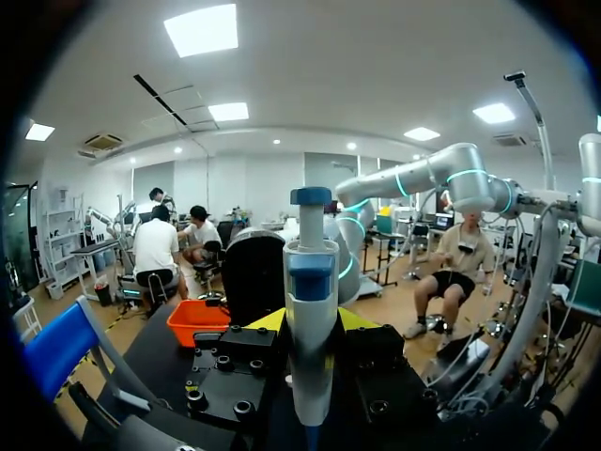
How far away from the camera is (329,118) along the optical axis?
3.151 metres

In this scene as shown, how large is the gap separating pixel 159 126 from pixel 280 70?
2.375 metres

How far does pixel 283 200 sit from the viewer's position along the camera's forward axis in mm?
5320

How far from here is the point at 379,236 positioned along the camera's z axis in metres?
2.455

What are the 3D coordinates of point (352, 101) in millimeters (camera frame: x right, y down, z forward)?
(633, -1977, 2438)

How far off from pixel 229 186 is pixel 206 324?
491.2 centimetres

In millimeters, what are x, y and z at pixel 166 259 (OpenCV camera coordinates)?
(-1092, 189, 1228)

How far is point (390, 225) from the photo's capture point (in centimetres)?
243.2

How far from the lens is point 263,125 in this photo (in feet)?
10.992

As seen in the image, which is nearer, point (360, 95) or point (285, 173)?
point (360, 95)

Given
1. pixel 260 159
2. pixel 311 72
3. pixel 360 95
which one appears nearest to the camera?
pixel 311 72

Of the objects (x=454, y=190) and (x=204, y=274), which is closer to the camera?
(x=454, y=190)

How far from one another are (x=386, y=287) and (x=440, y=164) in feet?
7.936

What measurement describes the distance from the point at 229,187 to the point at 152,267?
4.127m

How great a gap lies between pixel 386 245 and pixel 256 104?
3.957 metres

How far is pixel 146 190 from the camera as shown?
167.36 inches

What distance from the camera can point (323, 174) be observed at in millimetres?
5556

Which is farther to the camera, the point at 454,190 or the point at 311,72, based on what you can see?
the point at 311,72

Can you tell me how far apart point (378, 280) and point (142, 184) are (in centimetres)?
647.5

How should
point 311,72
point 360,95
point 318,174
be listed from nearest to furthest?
point 311,72
point 360,95
point 318,174

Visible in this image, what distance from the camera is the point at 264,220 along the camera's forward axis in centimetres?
523.1

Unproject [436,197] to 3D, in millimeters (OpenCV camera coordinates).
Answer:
(4476, -1322, 5979)

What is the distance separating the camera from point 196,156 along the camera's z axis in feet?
14.702
